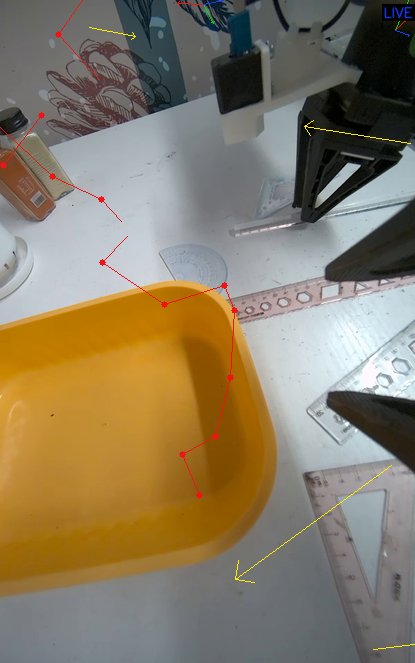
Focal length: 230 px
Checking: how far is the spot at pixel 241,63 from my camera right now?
134 mm.

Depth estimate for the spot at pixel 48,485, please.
189 mm.

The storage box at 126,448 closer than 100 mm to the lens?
Nope.

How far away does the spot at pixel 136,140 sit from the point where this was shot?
448 mm.

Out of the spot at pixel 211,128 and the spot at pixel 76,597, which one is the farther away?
The spot at pixel 211,128.

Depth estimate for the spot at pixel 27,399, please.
227 mm.

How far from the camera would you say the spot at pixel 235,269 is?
257 mm.

